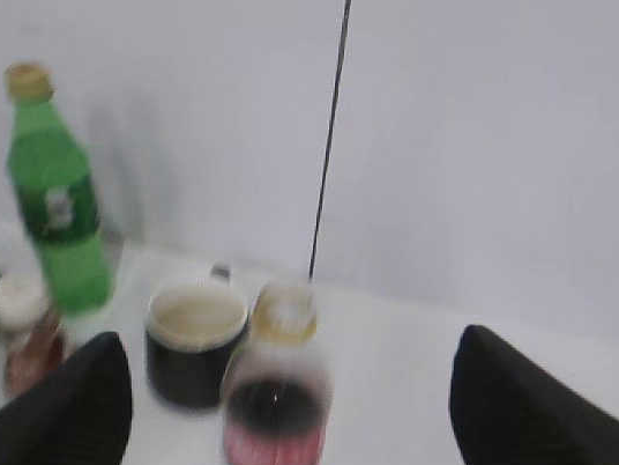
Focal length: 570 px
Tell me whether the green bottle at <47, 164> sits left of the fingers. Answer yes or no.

Yes

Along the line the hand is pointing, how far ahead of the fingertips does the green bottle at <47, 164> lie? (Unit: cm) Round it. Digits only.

30

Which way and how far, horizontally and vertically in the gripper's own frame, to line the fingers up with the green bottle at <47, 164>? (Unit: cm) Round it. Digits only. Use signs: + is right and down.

(-17, 4)

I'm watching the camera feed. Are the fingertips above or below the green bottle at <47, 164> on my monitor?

Below

